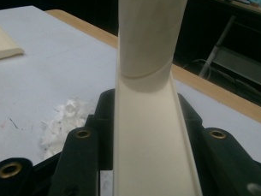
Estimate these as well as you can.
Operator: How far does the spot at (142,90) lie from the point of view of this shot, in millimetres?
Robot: It's roughly 92 mm from the lens.
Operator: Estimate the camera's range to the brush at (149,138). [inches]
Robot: I'd say 2.9 in.
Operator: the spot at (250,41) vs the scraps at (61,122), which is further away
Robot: The spot at (250,41) sits farther back.
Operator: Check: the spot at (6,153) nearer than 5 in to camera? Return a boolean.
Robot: False
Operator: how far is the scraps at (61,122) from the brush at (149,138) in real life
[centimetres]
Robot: ~20.3 cm
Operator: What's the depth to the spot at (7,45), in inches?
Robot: Roughly 14.7 in from the viewpoint.
